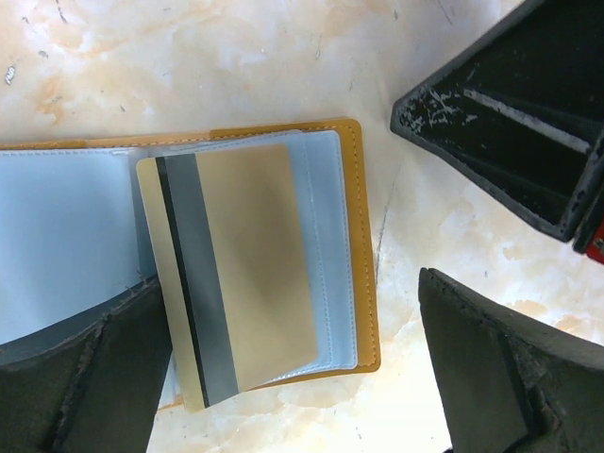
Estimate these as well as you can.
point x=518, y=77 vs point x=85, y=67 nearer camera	Point x=518, y=77.
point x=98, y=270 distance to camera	14.0 cm.
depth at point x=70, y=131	14.3 cm.
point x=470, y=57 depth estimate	12.4 cm.
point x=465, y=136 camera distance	13.3 cm.
